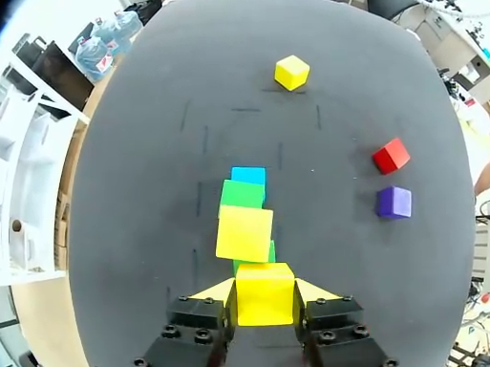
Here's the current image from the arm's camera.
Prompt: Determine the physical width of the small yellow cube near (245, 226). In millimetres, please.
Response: roughly 30 millimetres

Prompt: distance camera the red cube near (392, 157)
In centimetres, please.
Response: roughly 18.6 centimetres

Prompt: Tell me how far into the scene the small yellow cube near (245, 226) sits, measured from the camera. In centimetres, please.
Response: roughly 11.3 centimetres

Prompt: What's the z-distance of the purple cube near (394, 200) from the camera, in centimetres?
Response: roughly 18.0 centimetres

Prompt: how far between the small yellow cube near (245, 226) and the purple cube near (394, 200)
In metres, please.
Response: roughly 0.162 metres

